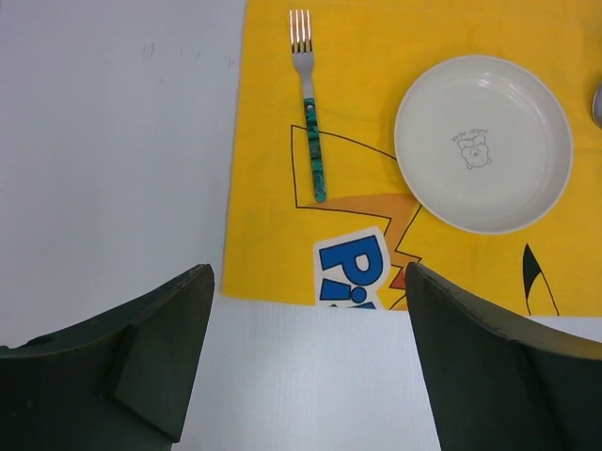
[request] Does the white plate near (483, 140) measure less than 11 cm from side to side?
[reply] No
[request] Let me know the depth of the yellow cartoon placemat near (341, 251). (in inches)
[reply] 15.6 in
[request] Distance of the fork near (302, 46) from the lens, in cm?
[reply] 41.6 cm
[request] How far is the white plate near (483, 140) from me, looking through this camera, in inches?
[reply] 16.3 in
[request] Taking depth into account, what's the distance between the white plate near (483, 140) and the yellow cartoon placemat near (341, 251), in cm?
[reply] 20.6 cm
